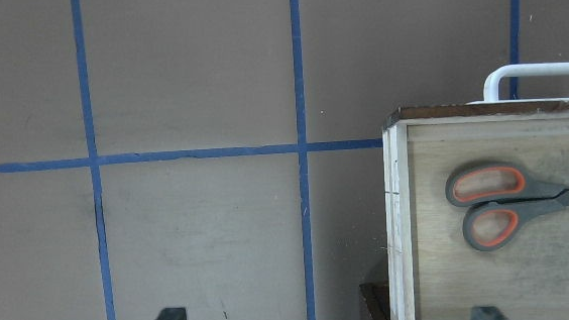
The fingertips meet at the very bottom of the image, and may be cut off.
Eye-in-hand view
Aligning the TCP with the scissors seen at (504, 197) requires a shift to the right.
